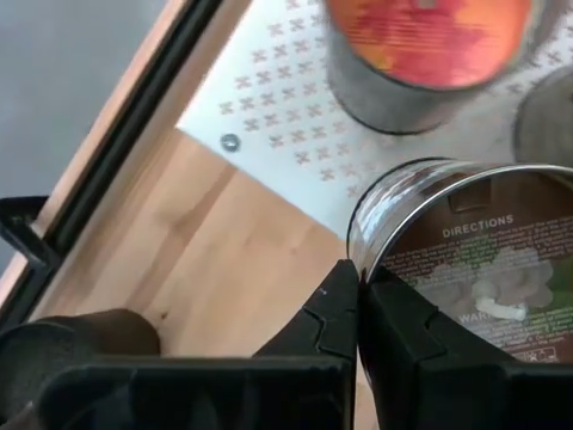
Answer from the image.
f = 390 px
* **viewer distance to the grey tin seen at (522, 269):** 0.112m.
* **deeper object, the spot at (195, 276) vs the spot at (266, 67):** The spot at (195, 276).
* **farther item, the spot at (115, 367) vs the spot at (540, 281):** The spot at (540, 281).
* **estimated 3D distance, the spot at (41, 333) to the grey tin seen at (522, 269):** 0.326m.
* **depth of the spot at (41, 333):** 0.303m.
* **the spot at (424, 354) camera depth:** 0.058m.
